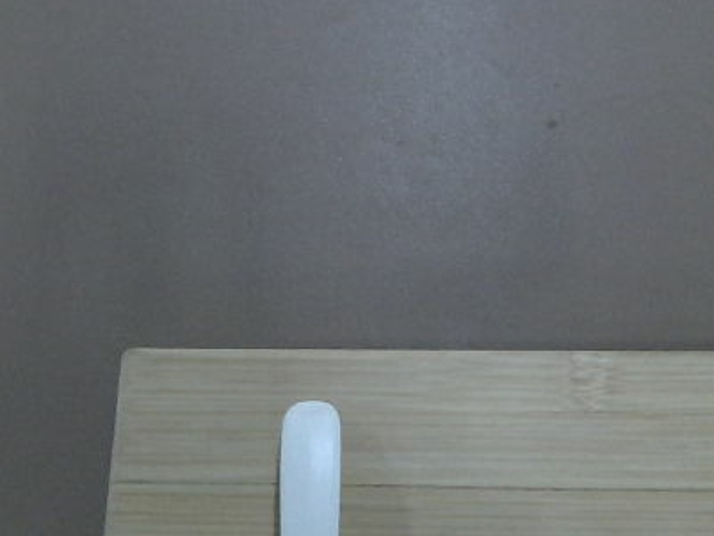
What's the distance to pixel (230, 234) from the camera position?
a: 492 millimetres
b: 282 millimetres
b
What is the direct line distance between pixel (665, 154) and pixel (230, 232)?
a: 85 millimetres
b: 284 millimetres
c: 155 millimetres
c
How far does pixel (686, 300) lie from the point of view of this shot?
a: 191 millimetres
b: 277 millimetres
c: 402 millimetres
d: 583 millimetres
b
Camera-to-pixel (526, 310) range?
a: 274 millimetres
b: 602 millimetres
a
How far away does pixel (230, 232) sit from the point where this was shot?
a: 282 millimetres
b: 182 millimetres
a
